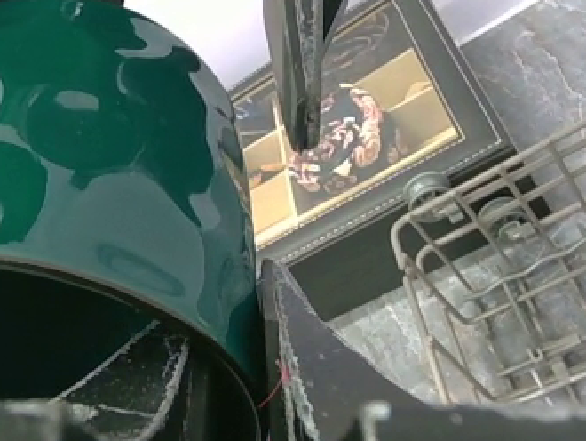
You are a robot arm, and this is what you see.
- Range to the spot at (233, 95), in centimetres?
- I'd say 66.8 centimetres.
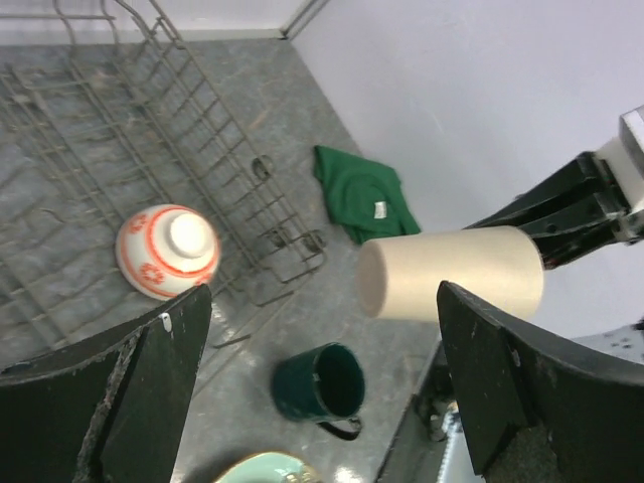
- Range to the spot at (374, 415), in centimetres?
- I'd say 60.4 centimetres.
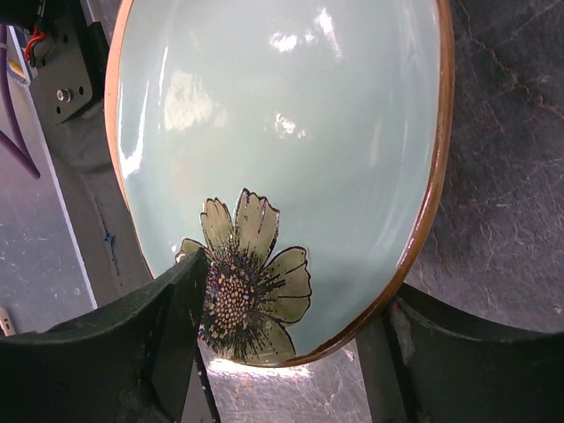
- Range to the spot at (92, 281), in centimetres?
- I'd say 32.2 centimetres.
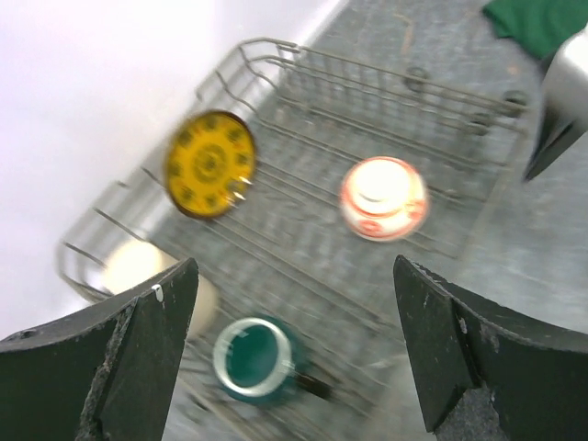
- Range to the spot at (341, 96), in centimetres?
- I'd say 58.8 centimetres.
